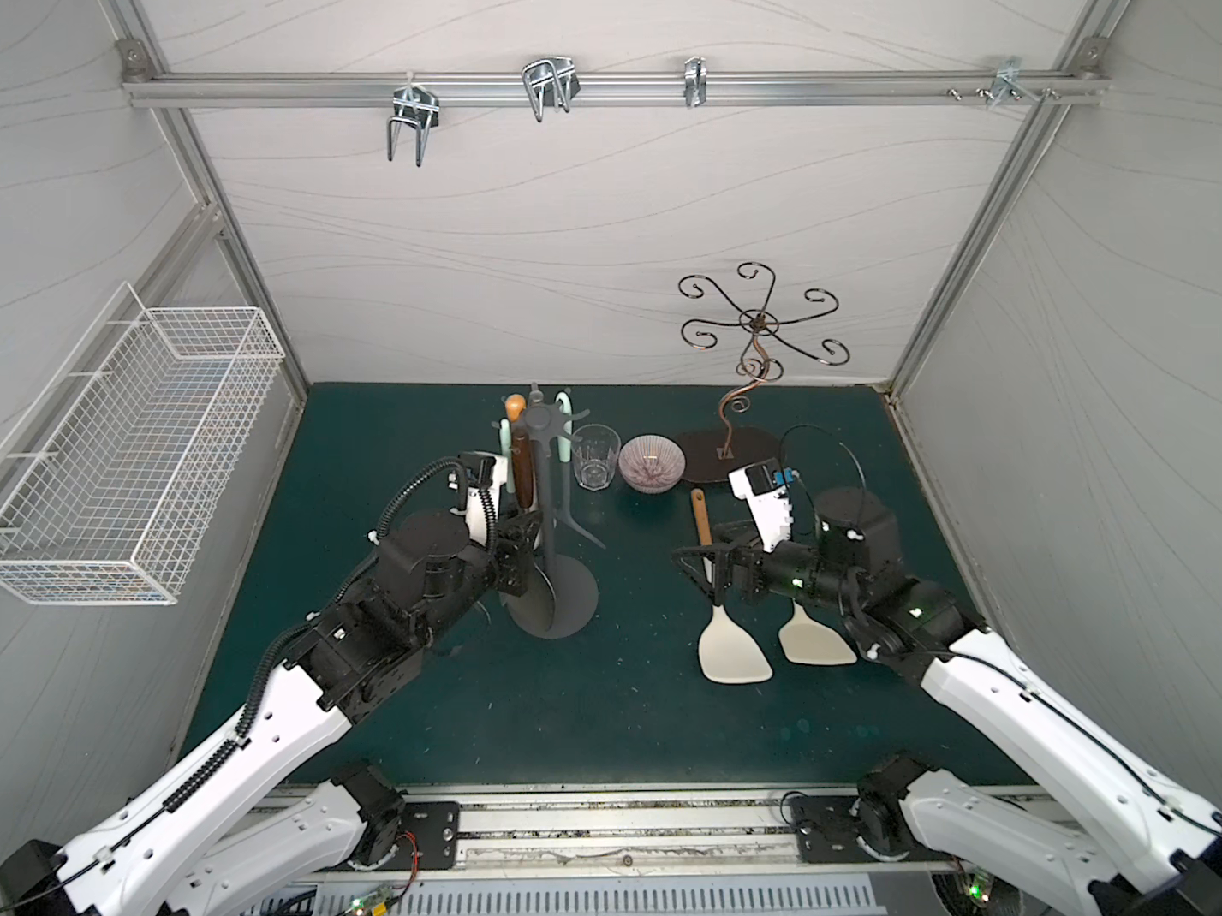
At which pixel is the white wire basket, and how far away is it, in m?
(107, 491), 0.696 m
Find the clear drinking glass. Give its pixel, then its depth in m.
(596, 455), 1.088 m
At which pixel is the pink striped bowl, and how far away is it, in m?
(652, 462), 1.104 m
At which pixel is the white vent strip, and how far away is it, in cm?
(403, 900), 71.1 cm
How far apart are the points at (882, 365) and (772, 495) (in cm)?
74.5
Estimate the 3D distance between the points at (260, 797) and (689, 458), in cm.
76.5
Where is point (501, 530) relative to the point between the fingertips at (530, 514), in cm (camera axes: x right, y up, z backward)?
-2.3, -0.7, 8.6
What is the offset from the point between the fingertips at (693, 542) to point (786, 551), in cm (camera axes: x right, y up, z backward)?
8.0, 0.4, 9.2
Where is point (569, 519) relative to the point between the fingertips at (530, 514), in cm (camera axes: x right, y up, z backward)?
4.2, -2.0, -11.8
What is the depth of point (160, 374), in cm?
79.6
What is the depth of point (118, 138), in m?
0.778
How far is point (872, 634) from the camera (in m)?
0.550
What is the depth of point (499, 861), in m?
0.737
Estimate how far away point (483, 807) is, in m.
0.784
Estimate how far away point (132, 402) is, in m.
0.752
